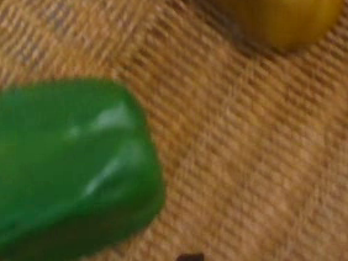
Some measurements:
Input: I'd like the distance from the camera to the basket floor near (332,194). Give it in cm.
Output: 32.8 centimeters.
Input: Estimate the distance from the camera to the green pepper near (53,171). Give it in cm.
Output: 28.9 centimeters.
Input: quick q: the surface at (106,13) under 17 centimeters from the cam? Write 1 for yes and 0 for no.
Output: 0
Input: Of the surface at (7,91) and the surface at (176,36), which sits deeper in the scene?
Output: The surface at (176,36).
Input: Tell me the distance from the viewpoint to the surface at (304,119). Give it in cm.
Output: 34.2 centimeters.
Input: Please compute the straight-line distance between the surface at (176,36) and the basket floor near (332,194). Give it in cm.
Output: 10.9 centimeters.
